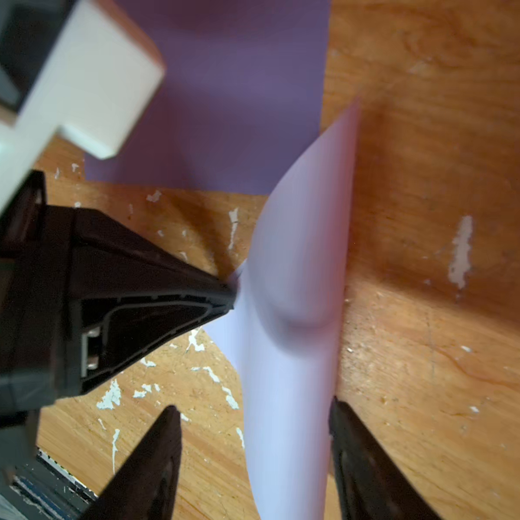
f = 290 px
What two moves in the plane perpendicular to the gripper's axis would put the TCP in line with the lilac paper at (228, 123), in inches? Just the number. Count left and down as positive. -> 0.6, -3.0
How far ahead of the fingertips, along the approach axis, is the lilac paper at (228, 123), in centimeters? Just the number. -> 9.4
